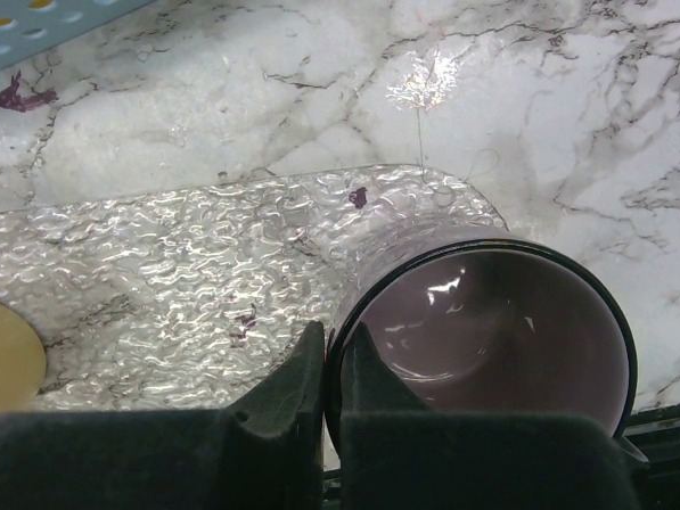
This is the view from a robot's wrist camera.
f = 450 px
how far sideways is the blue perforated plastic basket located at column 29, row 27 from the tool tip
No need to be exact. Left: 4 inches
How much approach distance remains between the fingertips and the blue perforated plastic basket located at column 29, row 27? No need to be exact. 3 inches
